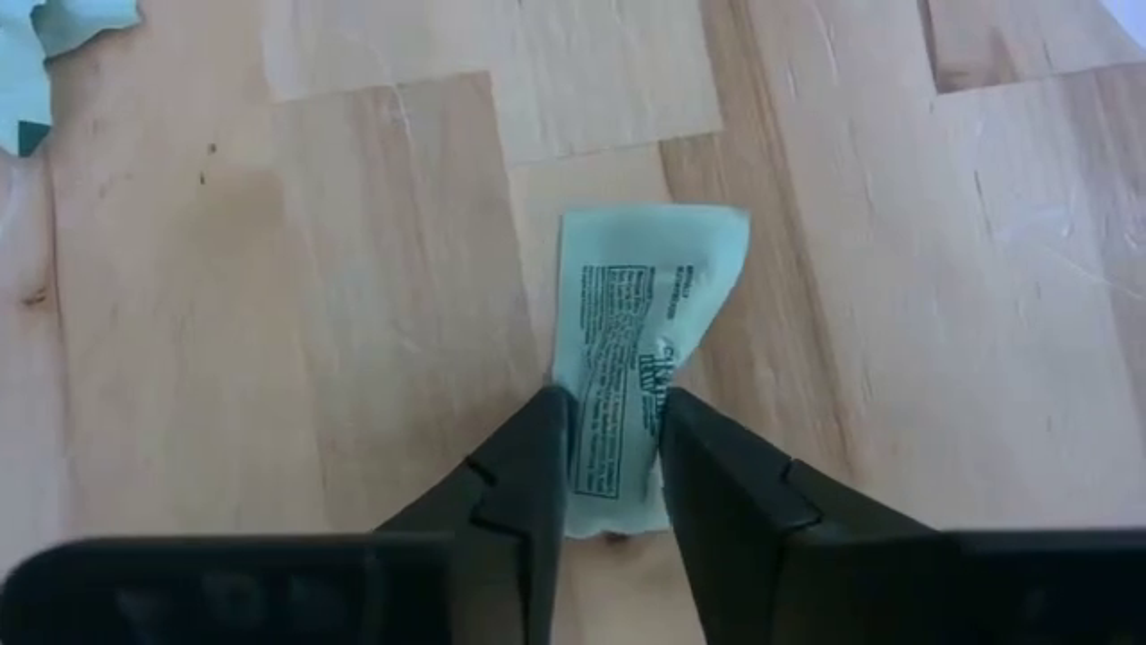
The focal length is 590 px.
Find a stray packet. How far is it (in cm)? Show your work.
Location: (650, 257)
Opposite edges: (637, 533), (656, 207)
Span in pixels = √((656 − 637)² + (533 − 207)²) = 327 px
Real span ≈ 6.0 cm
Depth = focal length × real span / span in pixels = 590 × 6.0 / 327 = 10.8 cm
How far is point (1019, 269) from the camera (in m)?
0.111
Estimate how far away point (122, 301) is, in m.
0.109
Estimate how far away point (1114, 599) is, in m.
0.037
